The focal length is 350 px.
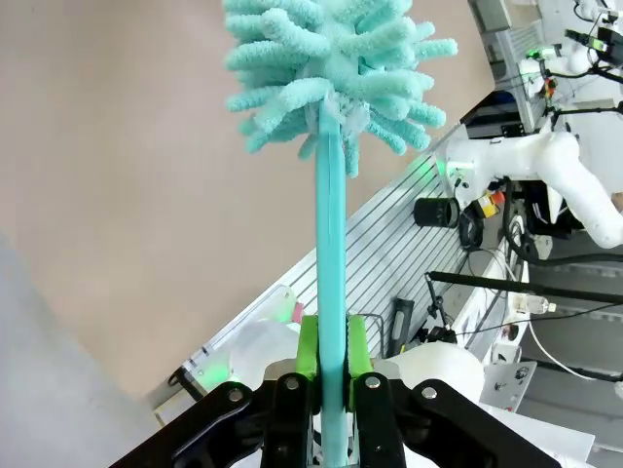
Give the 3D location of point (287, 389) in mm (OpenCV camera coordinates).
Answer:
(-7, 45, 100)

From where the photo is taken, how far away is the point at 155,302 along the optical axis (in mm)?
373

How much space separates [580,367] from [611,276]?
3.612 ft

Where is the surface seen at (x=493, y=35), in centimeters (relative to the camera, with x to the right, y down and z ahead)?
(97.3, -109.8, 150.5)

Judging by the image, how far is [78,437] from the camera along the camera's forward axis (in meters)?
1.011

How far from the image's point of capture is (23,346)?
0.891 m

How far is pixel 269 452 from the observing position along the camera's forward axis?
76 mm

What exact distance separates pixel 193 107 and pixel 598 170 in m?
3.699

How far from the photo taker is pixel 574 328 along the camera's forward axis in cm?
236.2

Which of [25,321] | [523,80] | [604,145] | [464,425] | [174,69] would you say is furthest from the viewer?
[604,145]

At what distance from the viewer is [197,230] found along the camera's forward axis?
40.1 centimetres

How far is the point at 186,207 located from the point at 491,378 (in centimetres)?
108.9

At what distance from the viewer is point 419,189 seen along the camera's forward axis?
924 mm

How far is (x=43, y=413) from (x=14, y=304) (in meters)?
0.433

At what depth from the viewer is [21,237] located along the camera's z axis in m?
0.271

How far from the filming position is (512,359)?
3.508 ft

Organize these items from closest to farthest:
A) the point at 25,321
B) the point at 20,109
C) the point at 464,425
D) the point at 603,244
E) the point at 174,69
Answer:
1. the point at 464,425
2. the point at 20,109
3. the point at 174,69
4. the point at 603,244
5. the point at 25,321

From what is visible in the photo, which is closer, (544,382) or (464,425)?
(464,425)

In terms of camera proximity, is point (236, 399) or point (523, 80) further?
point (523, 80)

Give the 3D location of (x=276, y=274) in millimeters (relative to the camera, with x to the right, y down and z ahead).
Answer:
(-49, 48, 479)

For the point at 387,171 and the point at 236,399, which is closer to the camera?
the point at 236,399

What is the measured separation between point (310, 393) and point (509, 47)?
6.638 feet

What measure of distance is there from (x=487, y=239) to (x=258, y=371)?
3.162 feet
